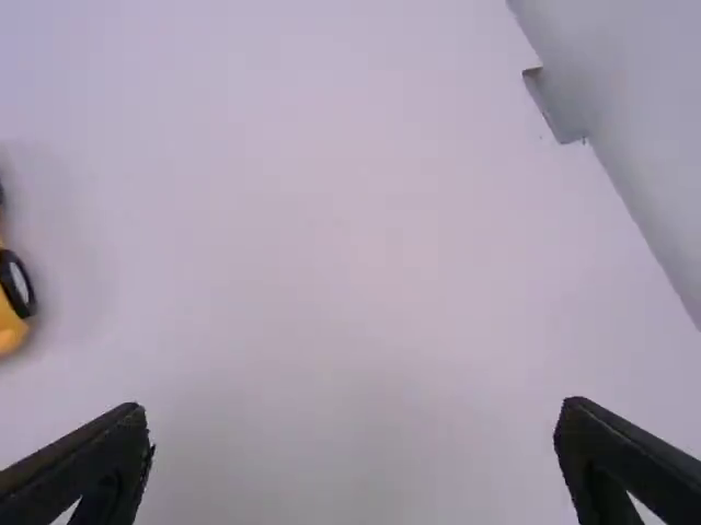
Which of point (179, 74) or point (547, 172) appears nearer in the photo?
point (179, 74)

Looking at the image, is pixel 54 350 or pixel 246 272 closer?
pixel 54 350

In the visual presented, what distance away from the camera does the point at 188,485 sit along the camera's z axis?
6.72 inches

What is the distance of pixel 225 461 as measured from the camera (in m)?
0.178

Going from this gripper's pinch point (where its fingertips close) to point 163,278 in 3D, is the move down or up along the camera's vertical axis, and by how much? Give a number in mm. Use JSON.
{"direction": "up", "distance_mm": 30}

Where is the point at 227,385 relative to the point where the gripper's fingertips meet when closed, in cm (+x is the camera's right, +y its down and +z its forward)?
(-5.5, 1.7, 9.2)

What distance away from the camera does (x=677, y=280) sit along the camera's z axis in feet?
1.062

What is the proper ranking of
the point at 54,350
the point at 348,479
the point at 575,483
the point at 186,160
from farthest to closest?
1. the point at 186,160
2. the point at 348,479
3. the point at 54,350
4. the point at 575,483

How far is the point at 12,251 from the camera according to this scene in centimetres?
17.4

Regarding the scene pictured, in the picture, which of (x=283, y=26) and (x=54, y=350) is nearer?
(x=54, y=350)

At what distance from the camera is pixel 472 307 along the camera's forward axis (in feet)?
0.799

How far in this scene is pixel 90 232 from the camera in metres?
0.187

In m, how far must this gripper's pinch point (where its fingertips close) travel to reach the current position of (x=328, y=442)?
0.109

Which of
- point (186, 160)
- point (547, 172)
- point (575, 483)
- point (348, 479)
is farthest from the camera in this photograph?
point (547, 172)

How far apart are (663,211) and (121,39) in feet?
1.226

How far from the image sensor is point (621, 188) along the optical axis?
1.114 ft

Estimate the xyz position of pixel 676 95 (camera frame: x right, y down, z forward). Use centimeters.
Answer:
(22.1, -11.7, 28.9)

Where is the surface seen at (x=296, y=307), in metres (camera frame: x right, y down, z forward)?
(-0.027, 0.019, 0.208)

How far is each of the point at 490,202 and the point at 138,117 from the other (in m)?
0.206

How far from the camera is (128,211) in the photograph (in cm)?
19.5

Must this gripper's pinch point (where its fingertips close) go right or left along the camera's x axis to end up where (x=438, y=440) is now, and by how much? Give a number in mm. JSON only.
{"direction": "right", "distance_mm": 42}

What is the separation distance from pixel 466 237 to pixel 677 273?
0.629 ft

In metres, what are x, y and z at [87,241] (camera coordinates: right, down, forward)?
(-0.115, -0.012, 0.185)

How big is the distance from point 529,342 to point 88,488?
0.231 meters

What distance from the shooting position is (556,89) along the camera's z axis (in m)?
0.346

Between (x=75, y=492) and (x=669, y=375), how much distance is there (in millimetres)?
333
